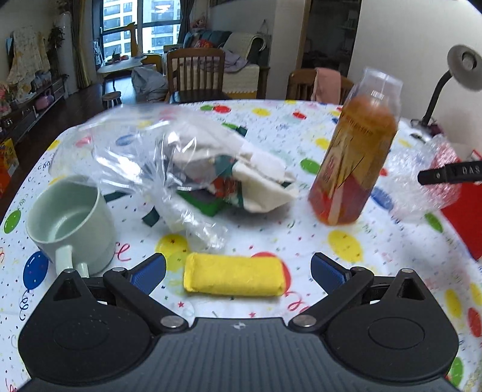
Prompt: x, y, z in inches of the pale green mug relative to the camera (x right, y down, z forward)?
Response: (-7.6, 1.0, 8.2)

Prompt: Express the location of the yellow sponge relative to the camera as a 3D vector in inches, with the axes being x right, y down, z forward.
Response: (-0.1, 2.7, 7.5)

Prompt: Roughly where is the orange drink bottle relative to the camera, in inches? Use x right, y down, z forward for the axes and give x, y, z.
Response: (4.7, -1.5, 8.3)

